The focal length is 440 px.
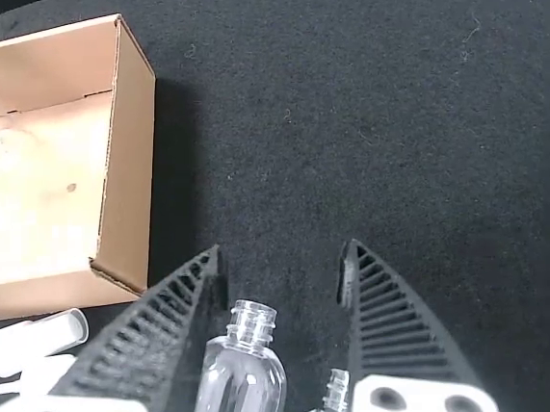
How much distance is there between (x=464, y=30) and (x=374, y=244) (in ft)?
0.480

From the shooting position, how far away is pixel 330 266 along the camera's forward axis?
0.214 meters

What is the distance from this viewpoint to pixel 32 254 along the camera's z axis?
249mm

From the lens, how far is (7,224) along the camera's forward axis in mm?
263

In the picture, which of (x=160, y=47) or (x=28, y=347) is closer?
(x=28, y=347)

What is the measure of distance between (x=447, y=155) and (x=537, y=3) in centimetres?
11.9

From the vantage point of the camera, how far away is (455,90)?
0.246 metres

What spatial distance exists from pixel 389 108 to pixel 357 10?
82 millimetres

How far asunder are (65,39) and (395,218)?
0.213m

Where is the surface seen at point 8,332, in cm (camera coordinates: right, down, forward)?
(-13.4, 6.3, 21.5)

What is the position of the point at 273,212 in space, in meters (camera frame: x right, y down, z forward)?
(-0.001, 0.003, 0.233)

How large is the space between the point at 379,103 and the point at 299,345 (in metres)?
0.141

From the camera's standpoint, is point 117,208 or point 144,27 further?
point 144,27

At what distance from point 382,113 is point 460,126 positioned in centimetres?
4.1

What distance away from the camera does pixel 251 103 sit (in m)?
0.269

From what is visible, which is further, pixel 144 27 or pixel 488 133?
pixel 144 27

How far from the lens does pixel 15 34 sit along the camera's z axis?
0.345 m

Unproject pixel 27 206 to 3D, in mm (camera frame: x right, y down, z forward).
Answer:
(-153, 0, 266)

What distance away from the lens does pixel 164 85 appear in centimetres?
29.2

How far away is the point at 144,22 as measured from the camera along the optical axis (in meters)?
0.324

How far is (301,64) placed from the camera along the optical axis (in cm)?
27.6
